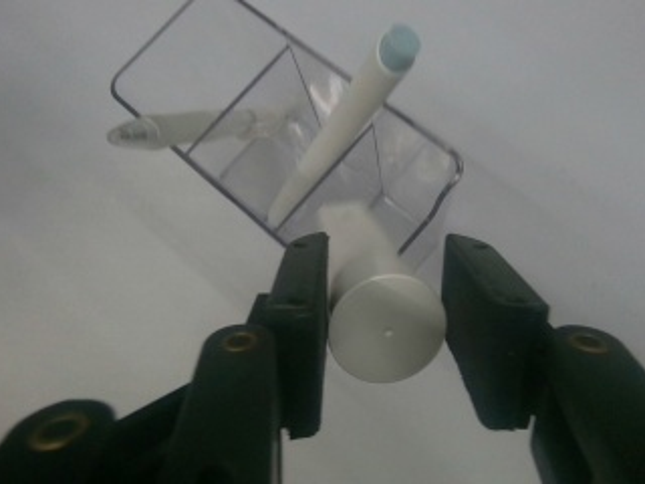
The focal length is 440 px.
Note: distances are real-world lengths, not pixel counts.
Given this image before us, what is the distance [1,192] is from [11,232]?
0.100ft

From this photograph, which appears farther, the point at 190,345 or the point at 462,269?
the point at 190,345

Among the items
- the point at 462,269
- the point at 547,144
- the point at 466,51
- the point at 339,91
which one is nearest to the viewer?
the point at 462,269

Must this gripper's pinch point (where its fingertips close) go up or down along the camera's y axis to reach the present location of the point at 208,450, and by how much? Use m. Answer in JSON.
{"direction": "down", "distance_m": 0.017}

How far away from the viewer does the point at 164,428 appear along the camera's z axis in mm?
63

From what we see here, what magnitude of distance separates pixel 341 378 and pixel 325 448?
36mm

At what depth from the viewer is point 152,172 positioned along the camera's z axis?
0.913ft

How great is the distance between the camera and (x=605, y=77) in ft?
0.80

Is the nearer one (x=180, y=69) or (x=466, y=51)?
(x=466, y=51)

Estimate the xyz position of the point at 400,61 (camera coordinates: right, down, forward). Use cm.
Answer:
(2.2, -5.2, 12.4)

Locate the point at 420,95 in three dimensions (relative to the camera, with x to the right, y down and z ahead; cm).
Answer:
(5.8, -8.7, 25.9)

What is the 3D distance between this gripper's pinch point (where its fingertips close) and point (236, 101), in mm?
94

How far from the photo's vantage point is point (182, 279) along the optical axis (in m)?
0.26

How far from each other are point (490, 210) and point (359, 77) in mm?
135

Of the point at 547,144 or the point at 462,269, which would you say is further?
the point at 547,144

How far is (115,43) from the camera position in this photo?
30.6 centimetres

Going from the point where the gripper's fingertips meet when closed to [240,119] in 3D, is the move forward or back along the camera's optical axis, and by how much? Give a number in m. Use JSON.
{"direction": "forward", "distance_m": 0.068}

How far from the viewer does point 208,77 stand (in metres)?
0.29

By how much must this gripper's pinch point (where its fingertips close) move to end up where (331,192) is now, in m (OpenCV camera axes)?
(-0.008, -0.035, 0.143)

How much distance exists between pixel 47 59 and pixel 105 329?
19.8cm

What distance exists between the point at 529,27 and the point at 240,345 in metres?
0.28

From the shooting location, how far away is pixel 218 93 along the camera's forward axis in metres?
0.28

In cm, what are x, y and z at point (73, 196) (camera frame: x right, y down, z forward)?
(-15.9, -2.9, 28.4)

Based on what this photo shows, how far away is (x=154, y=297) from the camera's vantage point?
260mm

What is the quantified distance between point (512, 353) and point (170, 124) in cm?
12.8

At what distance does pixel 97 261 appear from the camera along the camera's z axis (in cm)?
27.1

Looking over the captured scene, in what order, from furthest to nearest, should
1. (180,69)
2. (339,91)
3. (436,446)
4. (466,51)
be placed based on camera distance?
(180,69), (466,51), (436,446), (339,91)
